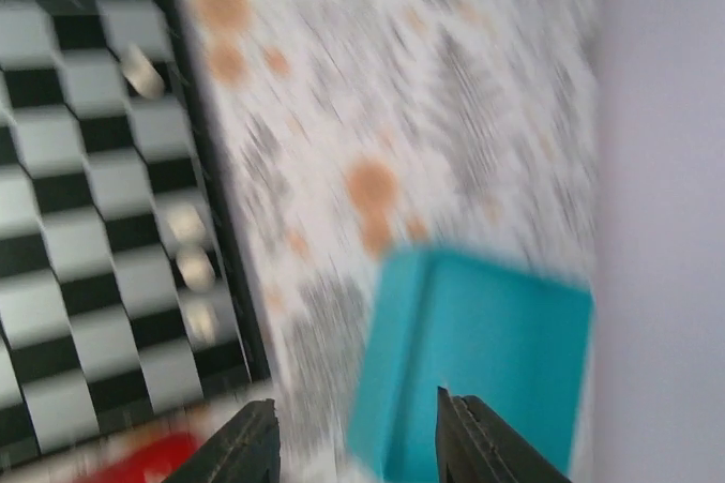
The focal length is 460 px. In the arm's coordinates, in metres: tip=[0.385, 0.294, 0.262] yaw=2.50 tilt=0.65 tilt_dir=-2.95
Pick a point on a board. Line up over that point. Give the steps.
Board: at (64, 195)
Spot straight below the gripper: (212, 321)
Offset right in the picture ≈ -0.086 m
Offset up in the picture ≈ 0.079 m
Picture right, in the arm's axes = (cos(yaw), sin(yaw)) = (cos(2.50), sin(2.50)) = (-0.801, 0.598)
Picture up, in the arm's axes = (-sin(yaw), cos(yaw)) = (-0.598, -0.801)
Move = offset right × picture right + offset up × picture up = -0.086 × (-0.801, 0.598) + 0.079 × (-0.598, -0.801) = (0.022, -0.115) m
Goal = tip + move = (0.385, 0.294) + (0.022, -0.115) = (0.407, 0.179) m
Distance to move = √(0.022² + (-0.115)²) = 0.117 m
Lined up before the move (within 0.02 m)? 0.117 ≥ 0.02, so no
